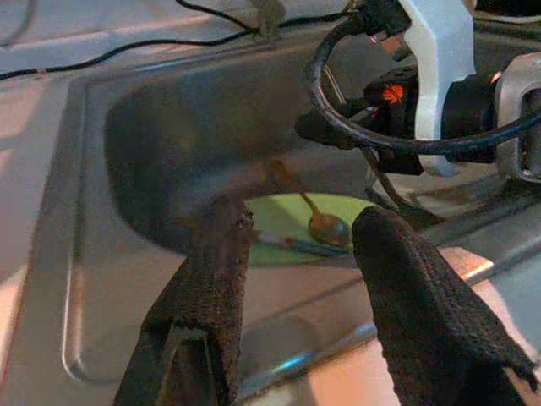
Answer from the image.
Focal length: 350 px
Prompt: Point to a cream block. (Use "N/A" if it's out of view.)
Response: N/A

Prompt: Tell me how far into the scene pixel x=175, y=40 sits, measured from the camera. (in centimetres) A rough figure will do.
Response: ~44 centimeters.

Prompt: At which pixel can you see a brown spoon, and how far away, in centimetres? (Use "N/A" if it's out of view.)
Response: x=327, y=227, 37 centimeters

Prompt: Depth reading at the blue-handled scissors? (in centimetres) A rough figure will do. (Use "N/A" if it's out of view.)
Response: N/A

